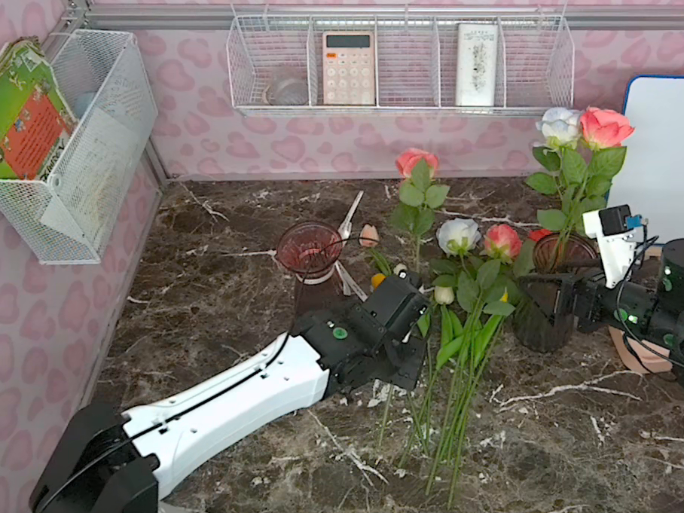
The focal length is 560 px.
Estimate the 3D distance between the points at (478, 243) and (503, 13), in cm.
41.2
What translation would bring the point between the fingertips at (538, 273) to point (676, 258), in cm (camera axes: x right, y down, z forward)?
10.0, -3.0, -16.8
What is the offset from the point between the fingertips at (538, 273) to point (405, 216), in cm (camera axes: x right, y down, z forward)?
-17.2, -7.6, 18.5
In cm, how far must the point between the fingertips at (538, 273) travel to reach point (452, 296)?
28.8
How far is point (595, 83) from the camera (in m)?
1.110
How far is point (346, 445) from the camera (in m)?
0.865
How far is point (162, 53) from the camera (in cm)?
104.8
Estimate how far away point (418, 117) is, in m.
1.157
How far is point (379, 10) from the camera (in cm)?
95.7
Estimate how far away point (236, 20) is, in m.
0.938
